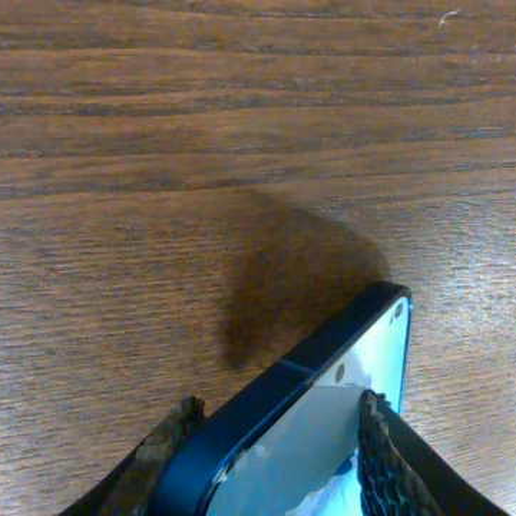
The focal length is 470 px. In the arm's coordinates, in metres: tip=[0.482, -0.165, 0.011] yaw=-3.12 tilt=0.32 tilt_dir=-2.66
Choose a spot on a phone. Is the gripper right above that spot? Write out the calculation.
Phone: at (267, 463)
Spot straight below the gripper: (281, 423)
Error right in the image: about -0.008 m
Error up in the image: about 0.009 m (measured in the arm's xy plane; from this camera angle, the point appears below the landing spot)
Image right, in the arm's axes = (cos(yaw), sin(yaw)) = (cos(-3.12), sin(-3.12)) = (-1.000, -0.022)
Image up, in the arm's axes = (-sin(yaw), cos(yaw)) = (0.022, -1.000)
Move = error right * image right + error up * image up = -0.008 * (-1.000, -0.022) + 0.009 * (0.022, -1.000) = (0.008, -0.009) m
New position = tip + move = (0.482, -0.165) + (0.008, -0.009) = (0.490, -0.174) m
Length of the move = sqrt(0.008^2 + (-0.009)^2) = 0.012 m
Lined up (within 0.02 m)? 0.012 < 0.02, so yes
